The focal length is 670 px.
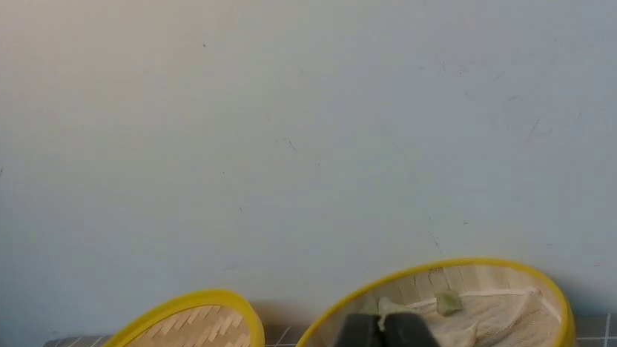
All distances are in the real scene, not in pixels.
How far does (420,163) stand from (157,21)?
32.0 centimetres

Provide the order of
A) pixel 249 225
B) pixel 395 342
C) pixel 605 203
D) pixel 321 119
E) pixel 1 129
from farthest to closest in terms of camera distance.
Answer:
pixel 1 129
pixel 249 225
pixel 321 119
pixel 605 203
pixel 395 342

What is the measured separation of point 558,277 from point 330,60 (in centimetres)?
31.5

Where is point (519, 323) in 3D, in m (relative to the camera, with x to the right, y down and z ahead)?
(0.198, 0.141, 0.618)

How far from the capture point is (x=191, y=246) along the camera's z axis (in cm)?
87.5

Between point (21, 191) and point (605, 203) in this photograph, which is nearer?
point (605, 203)

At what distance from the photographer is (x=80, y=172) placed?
0.90 m

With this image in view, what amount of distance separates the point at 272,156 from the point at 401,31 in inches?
8.43

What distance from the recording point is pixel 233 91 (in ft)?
2.41

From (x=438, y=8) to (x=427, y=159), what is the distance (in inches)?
5.95

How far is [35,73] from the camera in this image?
2.808 feet

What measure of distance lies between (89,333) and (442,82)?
2.358 ft

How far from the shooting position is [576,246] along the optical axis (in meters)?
0.64

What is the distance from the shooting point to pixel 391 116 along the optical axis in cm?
66.2

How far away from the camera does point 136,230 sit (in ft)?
2.98

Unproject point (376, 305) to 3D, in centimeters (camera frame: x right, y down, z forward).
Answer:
(7.2, 14.1, 71.1)

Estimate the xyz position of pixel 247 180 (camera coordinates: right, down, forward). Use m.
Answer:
(-0.070, 0.008, 0.783)

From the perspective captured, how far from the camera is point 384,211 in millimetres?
718

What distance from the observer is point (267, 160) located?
2.482ft

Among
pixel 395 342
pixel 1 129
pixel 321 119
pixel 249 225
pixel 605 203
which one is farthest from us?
pixel 1 129

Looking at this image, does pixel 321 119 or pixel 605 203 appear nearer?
pixel 605 203

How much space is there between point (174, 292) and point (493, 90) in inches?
21.07

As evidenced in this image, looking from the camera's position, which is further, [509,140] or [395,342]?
[509,140]
